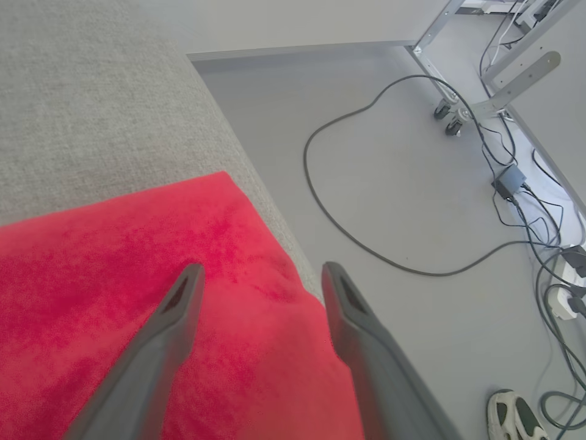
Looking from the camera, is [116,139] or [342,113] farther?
[342,113]

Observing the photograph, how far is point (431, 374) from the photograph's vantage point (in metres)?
0.485

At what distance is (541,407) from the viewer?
54.4cm

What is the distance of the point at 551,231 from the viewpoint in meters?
0.747

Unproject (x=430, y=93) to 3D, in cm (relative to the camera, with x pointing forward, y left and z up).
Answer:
(77.9, -33.9, 31.5)

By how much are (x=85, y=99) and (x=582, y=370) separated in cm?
90.3

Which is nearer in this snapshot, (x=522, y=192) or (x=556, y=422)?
(x=556, y=422)

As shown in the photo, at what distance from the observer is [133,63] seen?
0.200m

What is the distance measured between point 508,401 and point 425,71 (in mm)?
736

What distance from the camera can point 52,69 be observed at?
172 mm

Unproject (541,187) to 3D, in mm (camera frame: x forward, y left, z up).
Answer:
(810, -623, 82)

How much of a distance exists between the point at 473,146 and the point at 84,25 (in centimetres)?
80.7

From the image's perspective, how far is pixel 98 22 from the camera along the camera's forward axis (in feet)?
0.671

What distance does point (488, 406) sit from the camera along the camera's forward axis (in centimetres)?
50.0

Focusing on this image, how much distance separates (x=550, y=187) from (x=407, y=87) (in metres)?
0.456

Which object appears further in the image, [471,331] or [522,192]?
[522,192]

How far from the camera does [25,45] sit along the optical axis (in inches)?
6.72
